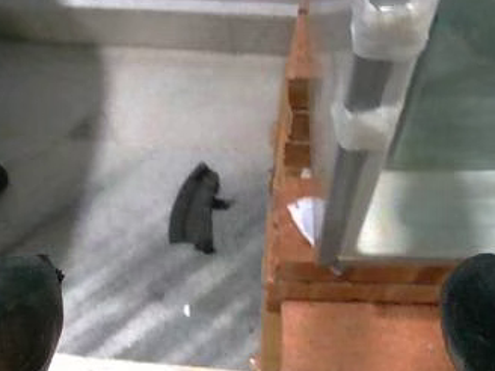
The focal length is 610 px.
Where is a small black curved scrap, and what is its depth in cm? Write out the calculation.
Pixel: (195, 207)
Edges: (188, 243), (213, 170)
Size in the image = √((213 − 188)² + (243 − 170)²) = 77 px
True size ≈ 11.0 cm
Distance = focal length × true size / size in the image = 610 × 11.0 / 77 = 87.1 cm
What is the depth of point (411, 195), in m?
0.54
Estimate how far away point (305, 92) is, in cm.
67.8
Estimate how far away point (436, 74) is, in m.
0.42
